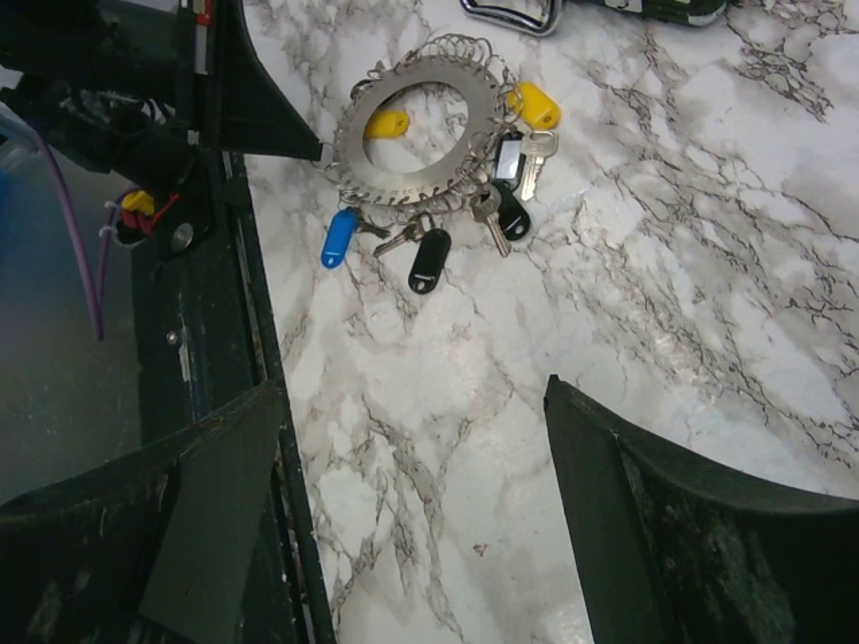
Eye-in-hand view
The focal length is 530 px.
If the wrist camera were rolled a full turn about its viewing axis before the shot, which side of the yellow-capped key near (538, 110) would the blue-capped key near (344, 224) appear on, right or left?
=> left
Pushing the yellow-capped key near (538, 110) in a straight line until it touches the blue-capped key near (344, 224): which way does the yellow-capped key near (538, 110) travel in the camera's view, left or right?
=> left
